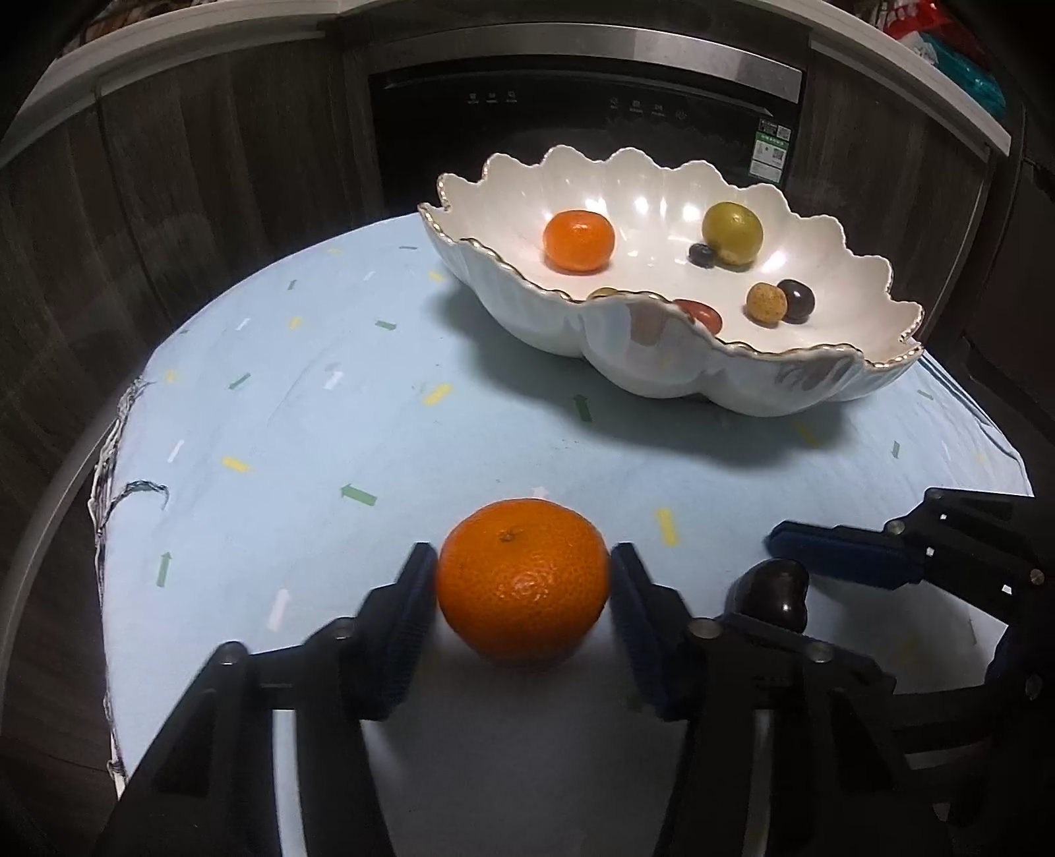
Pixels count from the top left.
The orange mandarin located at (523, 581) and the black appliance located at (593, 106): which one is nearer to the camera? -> The orange mandarin
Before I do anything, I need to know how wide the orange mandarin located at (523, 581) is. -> About 1.7 in
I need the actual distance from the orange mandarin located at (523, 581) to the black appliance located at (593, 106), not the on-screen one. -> About 21.4 in
